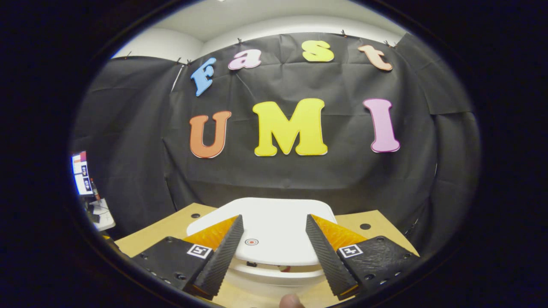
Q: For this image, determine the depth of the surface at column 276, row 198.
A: 66.3 centimetres
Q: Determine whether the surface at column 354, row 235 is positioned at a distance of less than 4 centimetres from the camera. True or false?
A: false
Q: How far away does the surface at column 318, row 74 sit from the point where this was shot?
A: 57.2 centimetres
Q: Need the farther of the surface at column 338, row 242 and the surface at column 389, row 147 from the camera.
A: the surface at column 389, row 147
